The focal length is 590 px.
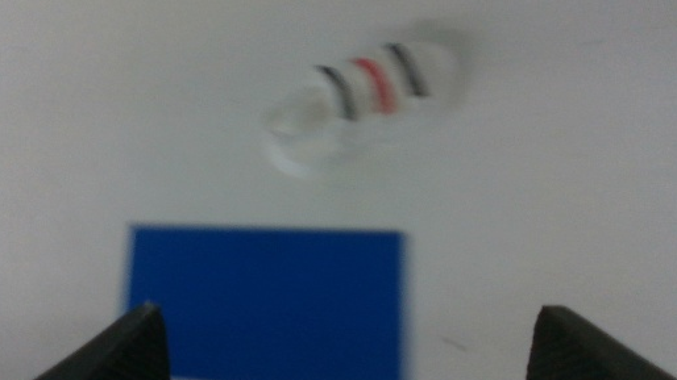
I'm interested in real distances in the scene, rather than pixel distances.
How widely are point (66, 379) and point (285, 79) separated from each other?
0.35m

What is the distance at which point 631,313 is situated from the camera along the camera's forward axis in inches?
12.91

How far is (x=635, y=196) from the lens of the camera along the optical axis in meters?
0.34

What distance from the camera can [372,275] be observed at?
36.9 centimetres

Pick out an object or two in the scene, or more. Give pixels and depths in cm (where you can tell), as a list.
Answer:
- shoe (362, 100)
- mat (268, 312): 38.1 cm

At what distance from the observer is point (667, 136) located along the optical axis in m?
0.35

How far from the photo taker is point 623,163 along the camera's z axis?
0.35m

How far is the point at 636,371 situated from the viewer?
0.09m

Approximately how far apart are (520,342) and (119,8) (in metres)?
0.39

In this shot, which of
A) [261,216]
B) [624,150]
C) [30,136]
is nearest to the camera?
[624,150]

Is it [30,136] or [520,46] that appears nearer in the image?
[520,46]

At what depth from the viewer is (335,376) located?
36.0 centimetres

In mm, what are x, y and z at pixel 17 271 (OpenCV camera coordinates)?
(-244, 62, 442)

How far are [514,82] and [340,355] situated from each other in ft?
0.66

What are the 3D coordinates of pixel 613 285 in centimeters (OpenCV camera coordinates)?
(14.9, 5.2, 33.4)

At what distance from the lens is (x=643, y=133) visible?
1.148 ft

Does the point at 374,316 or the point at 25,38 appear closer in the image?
the point at 374,316

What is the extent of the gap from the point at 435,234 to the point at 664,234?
12.1 centimetres
